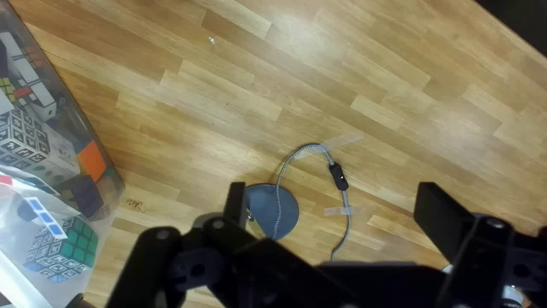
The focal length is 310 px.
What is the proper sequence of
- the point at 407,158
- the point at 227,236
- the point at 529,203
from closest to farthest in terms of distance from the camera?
the point at 227,236, the point at 407,158, the point at 529,203

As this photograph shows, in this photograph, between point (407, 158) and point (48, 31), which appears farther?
point (407, 158)

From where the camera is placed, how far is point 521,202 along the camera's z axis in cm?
70.2

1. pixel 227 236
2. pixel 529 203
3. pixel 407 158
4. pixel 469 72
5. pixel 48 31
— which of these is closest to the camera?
pixel 227 236

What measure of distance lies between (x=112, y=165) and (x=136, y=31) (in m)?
0.23

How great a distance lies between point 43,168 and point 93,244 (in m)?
0.13

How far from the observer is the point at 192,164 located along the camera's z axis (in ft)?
1.88

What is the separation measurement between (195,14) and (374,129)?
0.36 metres

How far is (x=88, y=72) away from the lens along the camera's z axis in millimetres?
480

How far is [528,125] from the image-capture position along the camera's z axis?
60.8 centimetres

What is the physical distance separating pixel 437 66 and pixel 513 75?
0.15m

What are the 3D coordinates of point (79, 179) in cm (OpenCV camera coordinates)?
(-27.7, 3.4, 45.0)

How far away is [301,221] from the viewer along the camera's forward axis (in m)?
0.66

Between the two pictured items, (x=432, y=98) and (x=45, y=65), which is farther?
(x=432, y=98)

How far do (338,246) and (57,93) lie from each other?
0.60 metres

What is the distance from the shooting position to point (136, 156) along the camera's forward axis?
55.4 cm

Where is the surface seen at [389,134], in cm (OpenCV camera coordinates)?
(21.7, -4.0, 58.4)

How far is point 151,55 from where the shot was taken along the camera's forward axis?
18.77 inches

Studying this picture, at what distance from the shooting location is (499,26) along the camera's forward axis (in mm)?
508

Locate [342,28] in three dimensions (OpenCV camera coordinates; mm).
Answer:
(108, -197, 484)

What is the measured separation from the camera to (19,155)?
362 mm

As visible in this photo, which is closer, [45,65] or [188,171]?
[45,65]
